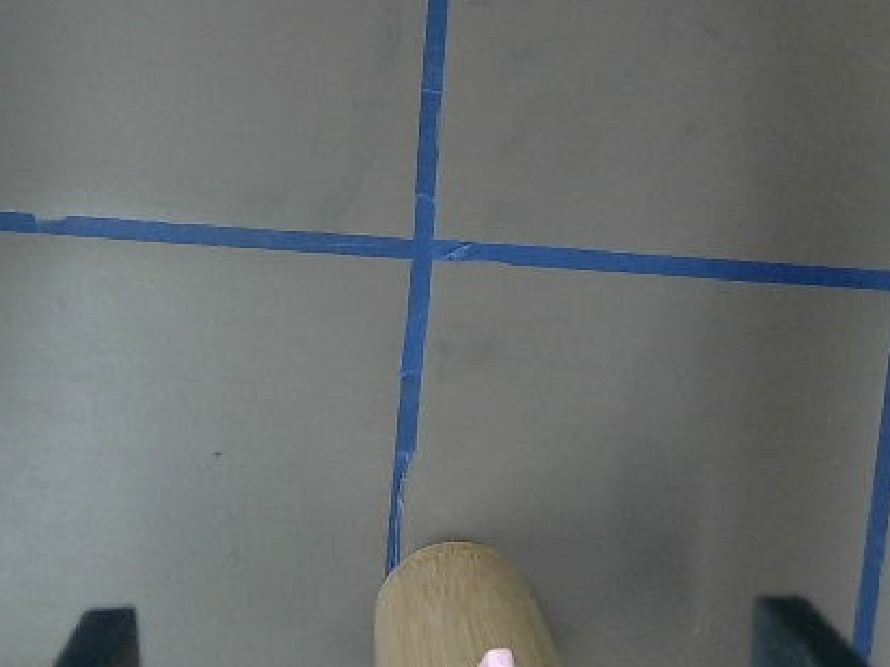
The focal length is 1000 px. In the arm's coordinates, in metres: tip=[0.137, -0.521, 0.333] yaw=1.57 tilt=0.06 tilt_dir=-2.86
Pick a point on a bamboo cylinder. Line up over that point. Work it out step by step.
Bamboo cylinder: pixel (454, 601)
Where the gripper would land: (404, 357)
Error right in the picture ≈ 0.020 m
Error up in the picture ≈ -0.098 m
Picture right, in the arm's axes = (cos(yaw), sin(yaw)) = (cos(1.57), sin(1.57)) = (0.001, 1.000)
Picture up, in the arm's axes = (-sin(yaw), cos(yaw)) = (-1.000, 0.001)
Move = error right × picture right + error up × picture up = 0.020 × (0.001, 1.000) + (-0.098) × (-1.000, 0.001) = (0.098, 0.020) m
New position = tip + move = (0.137, -0.521) + (0.098, 0.020) = (0.235, -0.501) m
Length of the move = √(0.098² + 0.020²) = 0.100 m
Already lined up (within 0.02 m)? 0.100 ≥ 0.02, so no
